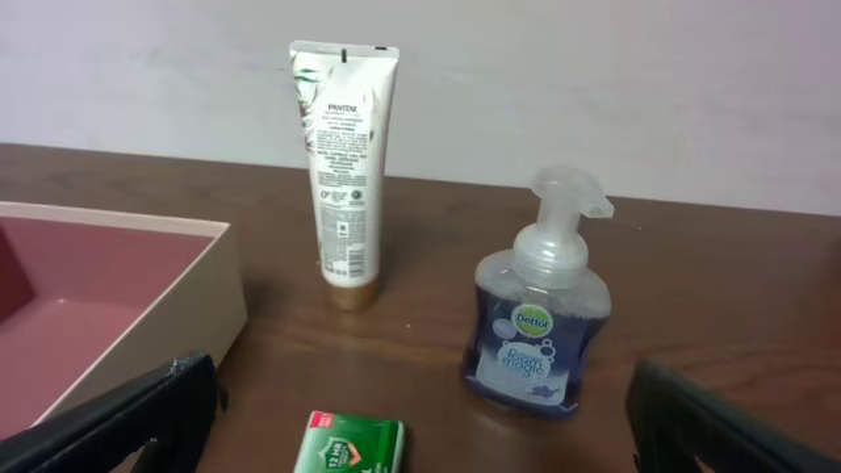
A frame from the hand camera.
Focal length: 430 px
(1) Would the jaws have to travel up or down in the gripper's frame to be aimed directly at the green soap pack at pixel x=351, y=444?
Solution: Down.
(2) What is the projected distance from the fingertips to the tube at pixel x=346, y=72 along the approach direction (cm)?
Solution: Approx. 24 centimetres.
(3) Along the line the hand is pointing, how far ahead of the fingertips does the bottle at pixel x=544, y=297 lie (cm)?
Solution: Approx. 13 centimetres.
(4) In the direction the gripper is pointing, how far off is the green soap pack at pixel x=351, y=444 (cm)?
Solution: Approx. 9 centimetres.
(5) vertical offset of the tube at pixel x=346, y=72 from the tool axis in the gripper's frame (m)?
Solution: Up by 0.05 metres.
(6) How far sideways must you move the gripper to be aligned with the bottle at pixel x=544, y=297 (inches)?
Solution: Right by 3 inches.
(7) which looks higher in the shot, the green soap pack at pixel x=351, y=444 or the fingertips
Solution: The fingertips.
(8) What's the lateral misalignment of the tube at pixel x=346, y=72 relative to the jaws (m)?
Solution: Left by 0.05 metres.
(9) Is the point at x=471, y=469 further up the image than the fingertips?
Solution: No.
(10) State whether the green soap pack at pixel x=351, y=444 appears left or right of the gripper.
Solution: Left.
